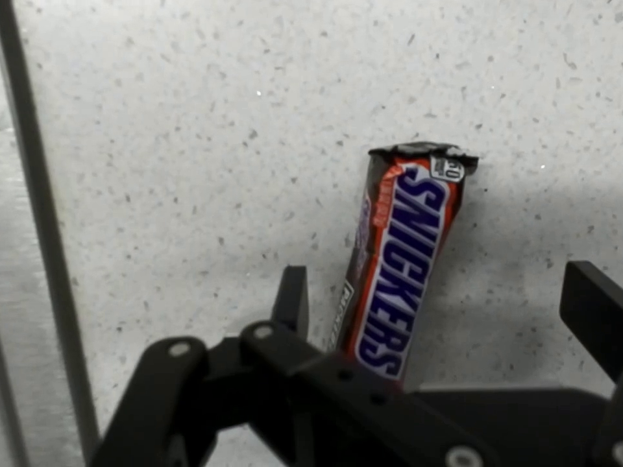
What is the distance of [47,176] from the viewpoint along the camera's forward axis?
0.578ft

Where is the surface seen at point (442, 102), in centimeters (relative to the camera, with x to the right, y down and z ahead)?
(4.7, -4.7, 16.7)

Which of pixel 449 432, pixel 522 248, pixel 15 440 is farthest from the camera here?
pixel 15 440

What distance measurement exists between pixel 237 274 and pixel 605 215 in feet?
0.473

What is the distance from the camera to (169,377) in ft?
0.325

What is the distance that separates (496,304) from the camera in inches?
7.35

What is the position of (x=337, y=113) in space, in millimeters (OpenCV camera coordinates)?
(9, -43, 168)

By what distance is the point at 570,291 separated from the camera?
14.8 centimetres

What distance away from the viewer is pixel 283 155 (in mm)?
173

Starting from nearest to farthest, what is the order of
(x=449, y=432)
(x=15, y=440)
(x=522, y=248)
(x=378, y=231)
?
(x=449, y=432), (x=378, y=231), (x=522, y=248), (x=15, y=440)

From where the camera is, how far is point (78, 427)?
7.85 inches

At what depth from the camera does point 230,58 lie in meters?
0.164

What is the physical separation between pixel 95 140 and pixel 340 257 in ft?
0.320

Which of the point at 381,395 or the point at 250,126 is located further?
the point at 250,126

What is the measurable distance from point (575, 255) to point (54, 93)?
20.1 centimetres

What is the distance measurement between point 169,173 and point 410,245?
0.295ft

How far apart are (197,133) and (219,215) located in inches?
1.20

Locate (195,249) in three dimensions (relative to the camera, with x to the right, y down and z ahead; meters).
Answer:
(-0.044, 0.006, 0.183)

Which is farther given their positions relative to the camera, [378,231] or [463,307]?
[463,307]

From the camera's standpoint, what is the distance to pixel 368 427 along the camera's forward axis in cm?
7.7

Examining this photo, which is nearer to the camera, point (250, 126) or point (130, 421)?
point (130, 421)

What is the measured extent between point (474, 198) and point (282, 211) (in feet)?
0.239

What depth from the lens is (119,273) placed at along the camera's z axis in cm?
18.6
